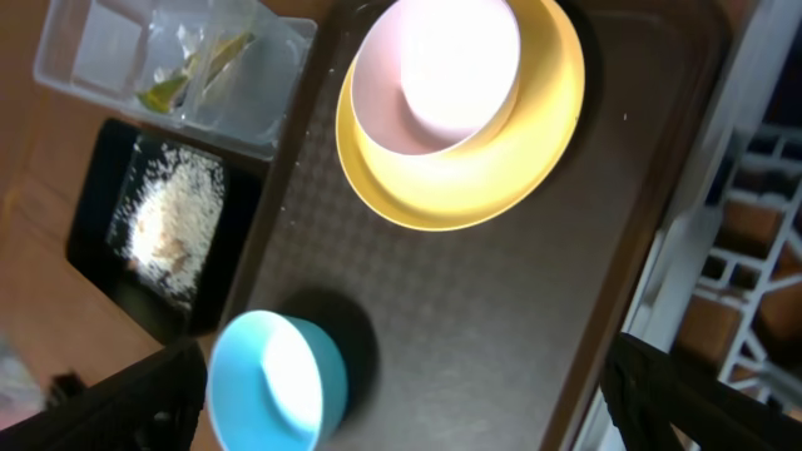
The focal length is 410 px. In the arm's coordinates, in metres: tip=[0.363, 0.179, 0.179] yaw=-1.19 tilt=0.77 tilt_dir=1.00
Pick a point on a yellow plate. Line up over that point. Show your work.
Yellow plate: at (441, 192)
Spot straight below the gripper: (543, 325)
Error right in the picture ≈ -0.066 m
Error up in the picture ≈ 0.092 m
Picture right, in the arm's axes = (cos(yaw), sin(yaw)) = (cos(-1.19), sin(-1.19)) = (0.372, -0.928)
Picture up, in the arm's axes = (-sin(yaw), cos(yaw)) = (0.928, 0.372)
Move = error right × picture right + error up × picture up = -0.066 × (0.372, -0.928) + 0.092 × (0.928, 0.372) = (0.061, 0.095) m
Target = tip + move = (0.363, 0.179) + (0.061, 0.095) = (0.424, 0.274) m
Length of the move = √(0.061² + 0.095²) = 0.113 m
Lined up to begin with (within 0.02 m)? 0.113 ≥ 0.02, so no
